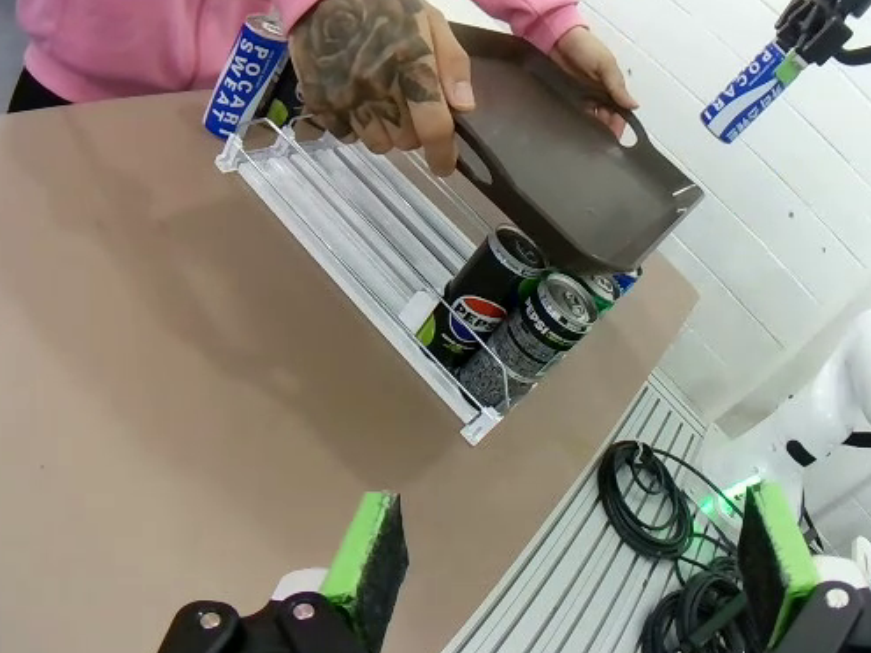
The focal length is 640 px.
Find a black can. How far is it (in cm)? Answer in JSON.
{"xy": [559, 313], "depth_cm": 48.8}
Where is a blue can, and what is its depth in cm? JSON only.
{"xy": [763, 81], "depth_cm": 63.4}
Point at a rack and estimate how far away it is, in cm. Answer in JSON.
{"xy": [387, 244], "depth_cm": 65.8}
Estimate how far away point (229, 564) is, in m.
0.354
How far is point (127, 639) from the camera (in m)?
0.283
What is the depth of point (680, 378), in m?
2.147
